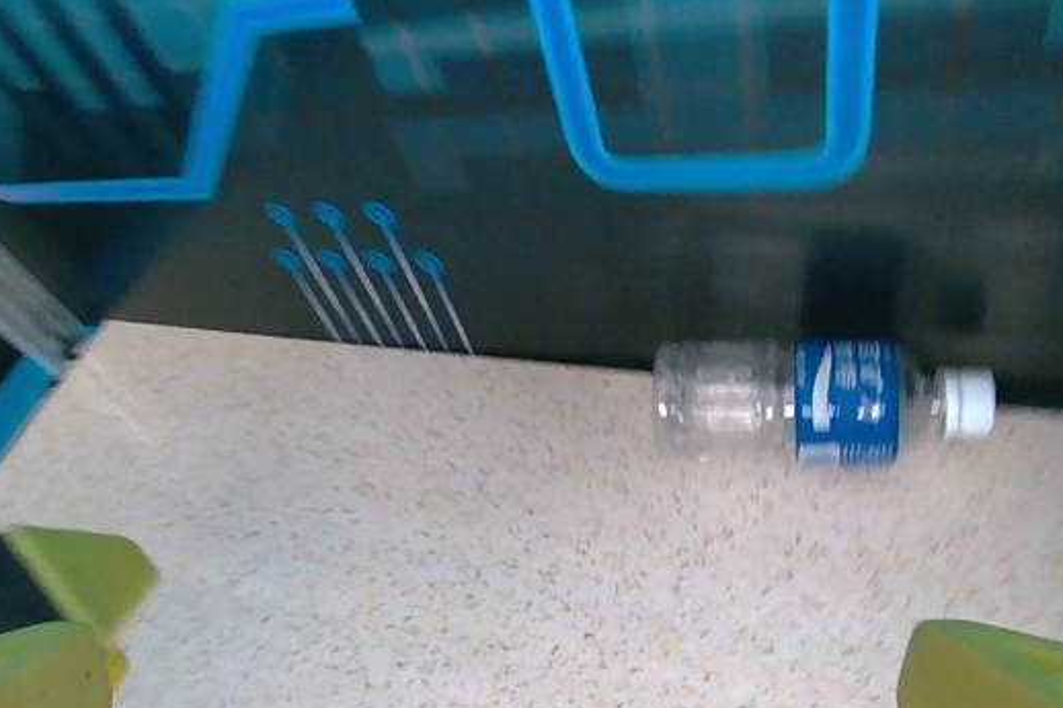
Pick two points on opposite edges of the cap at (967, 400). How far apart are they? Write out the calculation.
Actual size ≈ 3.3 cm
Endpoints: (967, 368), (967, 436)
Size in the image = 436 - 368 = 68 px
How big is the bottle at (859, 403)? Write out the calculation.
Actual size ≈ 15.7 cm
Endpoints: (655, 403), (994, 403)
Size in the image = 994 - 655 = 339 px
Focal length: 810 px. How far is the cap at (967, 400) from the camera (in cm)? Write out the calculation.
Depth = focal length * actual size / size in the image = 810 * 3.3 / 68 = 39.3 cm
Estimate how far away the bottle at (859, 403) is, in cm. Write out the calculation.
Depth = focal length * actual size / size in the image = 810 * 15.7 / 339 = 37.5 cm
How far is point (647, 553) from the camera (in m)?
0.43
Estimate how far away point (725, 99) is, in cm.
34.0
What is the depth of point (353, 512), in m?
0.50
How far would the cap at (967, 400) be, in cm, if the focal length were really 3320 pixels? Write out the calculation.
Depth = focal length * actual size / size in the image = 3320 * 3.3 / 68 = 161.1 cm
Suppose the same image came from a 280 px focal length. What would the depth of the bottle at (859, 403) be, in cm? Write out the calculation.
Depth = focal length * actual size / size in the image = 280 * 15.7 / 339 = 13.0 cm
